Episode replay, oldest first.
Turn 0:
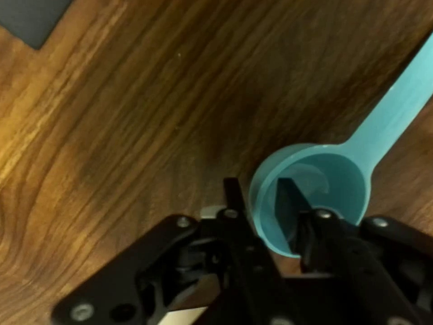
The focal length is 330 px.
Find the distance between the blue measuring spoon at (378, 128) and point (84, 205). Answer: I'd say 16.9 centimetres.
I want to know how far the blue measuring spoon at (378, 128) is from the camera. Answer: Approximately 18.1 centimetres.
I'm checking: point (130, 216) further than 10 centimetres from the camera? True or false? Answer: True
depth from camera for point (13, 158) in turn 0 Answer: Point (13, 158) in turn 0 sits about 17.2 centimetres away.
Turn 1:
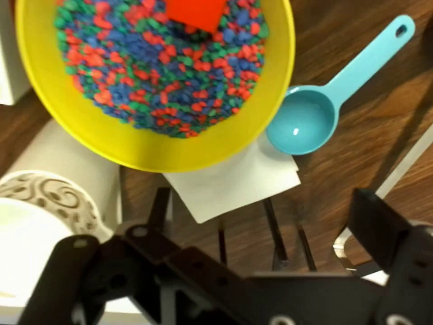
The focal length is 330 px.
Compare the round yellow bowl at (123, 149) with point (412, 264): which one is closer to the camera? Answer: Point (412, 264) is closer.
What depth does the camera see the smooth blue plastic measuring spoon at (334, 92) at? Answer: 27.1 centimetres or so.
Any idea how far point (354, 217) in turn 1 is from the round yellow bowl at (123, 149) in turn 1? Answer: About 17.5 centimetres.
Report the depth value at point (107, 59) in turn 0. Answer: Point (107, 59) in turn 0 sits about 15.7 centimetres away.
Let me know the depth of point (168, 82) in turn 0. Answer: Its depth is about 16.7 centimetres.
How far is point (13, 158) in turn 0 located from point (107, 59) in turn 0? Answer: My estimate is 7.5 centimetres.
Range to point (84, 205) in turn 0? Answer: Approximately 19.0 centimetres.
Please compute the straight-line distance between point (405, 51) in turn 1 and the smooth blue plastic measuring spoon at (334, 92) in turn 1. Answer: ~7.8 centimetres
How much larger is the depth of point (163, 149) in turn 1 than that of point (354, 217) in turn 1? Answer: 11.3 centimetres.
